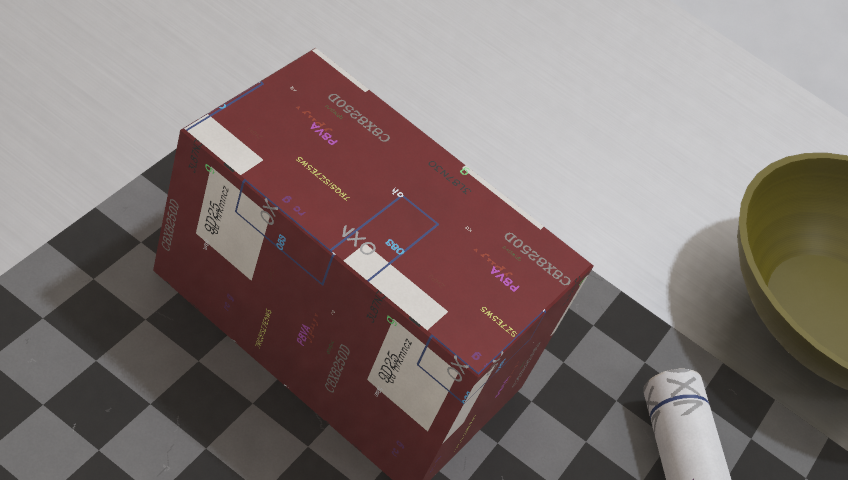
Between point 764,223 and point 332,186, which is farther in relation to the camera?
point 764,223

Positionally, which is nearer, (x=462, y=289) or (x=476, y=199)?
(x=462, y=289)

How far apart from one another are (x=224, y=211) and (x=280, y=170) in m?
0.023

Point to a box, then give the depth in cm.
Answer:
(362,263), 38.5 cm

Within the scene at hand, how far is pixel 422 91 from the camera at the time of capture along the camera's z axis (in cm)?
54.8

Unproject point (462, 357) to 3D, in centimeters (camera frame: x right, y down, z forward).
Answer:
(1.1, 3.3, 37.3)

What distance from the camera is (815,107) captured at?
615 millimetres

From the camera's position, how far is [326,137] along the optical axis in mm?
414

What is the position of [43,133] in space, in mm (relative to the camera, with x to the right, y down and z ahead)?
(-138, -39, 479)

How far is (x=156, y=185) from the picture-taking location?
0.477 meters

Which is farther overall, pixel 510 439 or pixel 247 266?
pixel 510 439

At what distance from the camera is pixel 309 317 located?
0.408 m

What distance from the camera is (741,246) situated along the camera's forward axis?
48.9 cm

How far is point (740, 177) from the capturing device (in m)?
0.568

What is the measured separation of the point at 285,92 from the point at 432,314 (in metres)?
0.093

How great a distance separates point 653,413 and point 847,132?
219 mm

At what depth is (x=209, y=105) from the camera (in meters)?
0.510

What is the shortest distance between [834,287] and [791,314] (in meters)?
0.029
